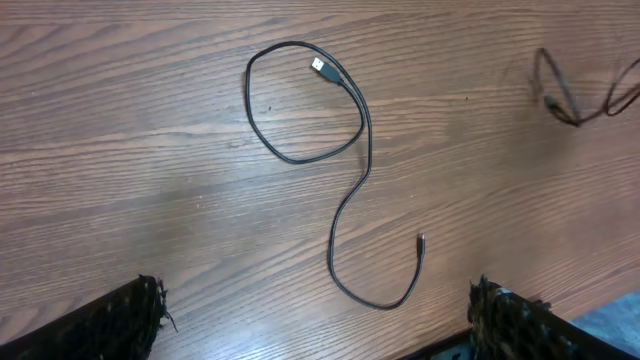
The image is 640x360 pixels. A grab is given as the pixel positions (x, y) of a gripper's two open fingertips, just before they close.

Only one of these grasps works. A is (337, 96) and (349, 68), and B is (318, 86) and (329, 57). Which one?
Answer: B

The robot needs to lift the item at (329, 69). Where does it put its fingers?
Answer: [[318, 84], [333, 61]]

